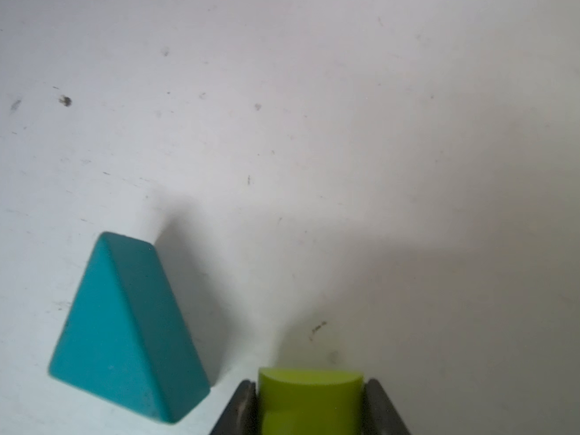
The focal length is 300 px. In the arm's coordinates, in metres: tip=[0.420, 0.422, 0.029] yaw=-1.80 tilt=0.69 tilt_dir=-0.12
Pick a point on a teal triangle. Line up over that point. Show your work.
Teal triangle: at (122, 327)
Where the gripper would land: (310, 396)
Error right in the picture ≈ -0.053 m
Error up in the picture ≈ 0.020 m
Picture right, in the arm's axes = (cos(yaw), sin(yaw)) = (cos(-1.80), sin(-1.80)) = (-0.227, -0.974)
Picture up, in the arm's axes = (-sin(yaw), cos(yaw)) = (0.974, -0.227)
Move = error right × picture right + error up × picture up = -0.053 × (-0.227, -0.974) + 0.020 × (0.974, -0.227) = (0.032, 0.047) m
Target = tip + move = (0.420, 0.422) + (0.032, 0.047) = (0.452, 0.469) m
Distance to move = √(0.032² + 0.047²) = 0.057 m
Lined up before moving (within 0.02 m)? 0.057 ≥ 0.02, so no
